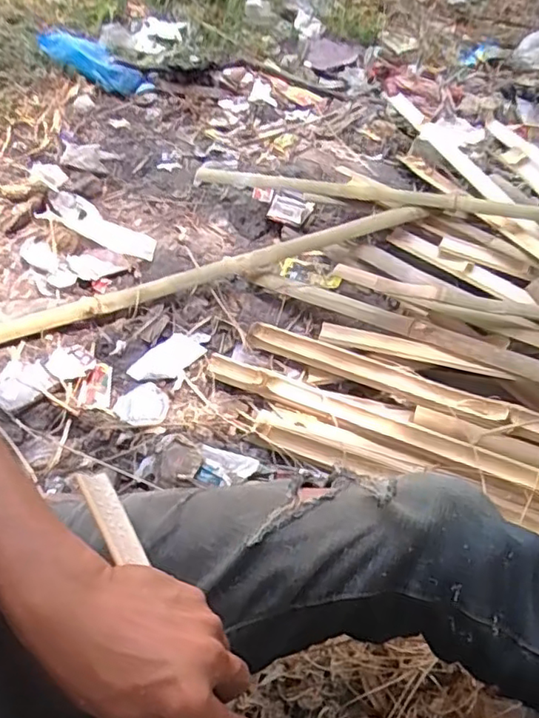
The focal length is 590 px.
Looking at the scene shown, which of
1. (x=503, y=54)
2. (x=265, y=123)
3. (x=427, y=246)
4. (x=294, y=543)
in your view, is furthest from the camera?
(x=503, y=54)

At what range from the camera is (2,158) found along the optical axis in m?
1.146

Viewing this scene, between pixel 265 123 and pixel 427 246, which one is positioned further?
pixel 265 123

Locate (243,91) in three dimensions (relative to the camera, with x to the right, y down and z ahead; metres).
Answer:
(-0.048, -0.561, 1.306)

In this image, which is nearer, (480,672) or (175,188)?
(480,672)

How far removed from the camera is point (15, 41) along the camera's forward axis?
1.327m

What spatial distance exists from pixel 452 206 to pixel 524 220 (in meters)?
0.122

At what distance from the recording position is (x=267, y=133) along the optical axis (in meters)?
1.242

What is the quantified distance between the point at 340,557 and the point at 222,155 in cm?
93.5

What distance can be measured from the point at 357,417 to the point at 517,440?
0.215 m

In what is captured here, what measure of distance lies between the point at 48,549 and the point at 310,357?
566mm

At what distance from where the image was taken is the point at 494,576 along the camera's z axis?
43.7 cm

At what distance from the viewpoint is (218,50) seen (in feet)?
4.505

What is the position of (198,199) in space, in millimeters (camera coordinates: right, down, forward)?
(-123, -284, 1107)

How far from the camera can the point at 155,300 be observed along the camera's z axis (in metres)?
0.955

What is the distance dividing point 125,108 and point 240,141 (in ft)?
0.798

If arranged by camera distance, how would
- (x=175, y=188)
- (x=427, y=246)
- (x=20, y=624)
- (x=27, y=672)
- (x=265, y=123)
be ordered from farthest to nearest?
(x=265, y=123) → (x=175, y=188) → (x=427, y=246) → (x=27, y=672) → (x=20, y=624)

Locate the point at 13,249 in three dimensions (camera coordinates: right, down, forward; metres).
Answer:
(-0.406, -0.172, 1.008)

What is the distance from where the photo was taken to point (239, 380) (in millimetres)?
851

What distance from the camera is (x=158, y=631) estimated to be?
13.00 inches

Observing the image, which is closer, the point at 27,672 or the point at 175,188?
the point at 27,672

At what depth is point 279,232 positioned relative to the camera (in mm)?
1063

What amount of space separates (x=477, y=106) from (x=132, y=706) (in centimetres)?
137.5
